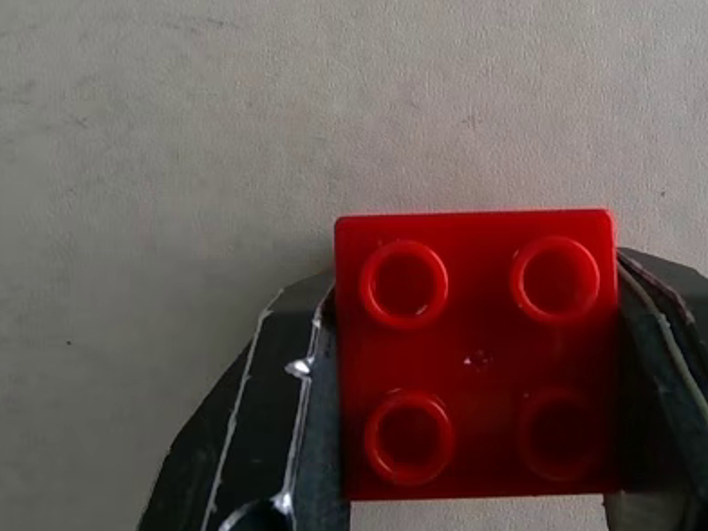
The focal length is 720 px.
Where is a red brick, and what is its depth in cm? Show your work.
Pixel: (475, 353)
Edges: (474, 213), (482, 497)
Size in the image = sqrt((482 - 474)**2 + (497 - 213)**2) = 284 px
Actual size ~ 3.1 cm
Distance = focal length * actual size / size in the image = 720 * 3.1 / 284 = 7.9 cm
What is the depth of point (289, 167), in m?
0.111
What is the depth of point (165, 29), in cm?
11.2
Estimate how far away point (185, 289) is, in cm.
10.8
